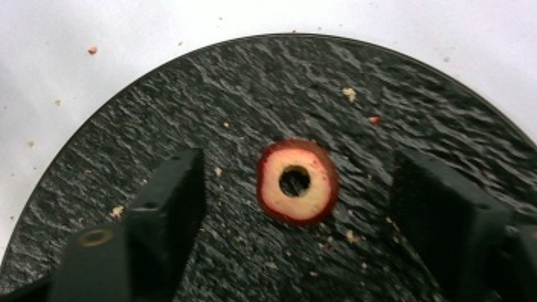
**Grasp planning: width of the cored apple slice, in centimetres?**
2.7

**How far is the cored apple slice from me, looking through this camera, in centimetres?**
11.4

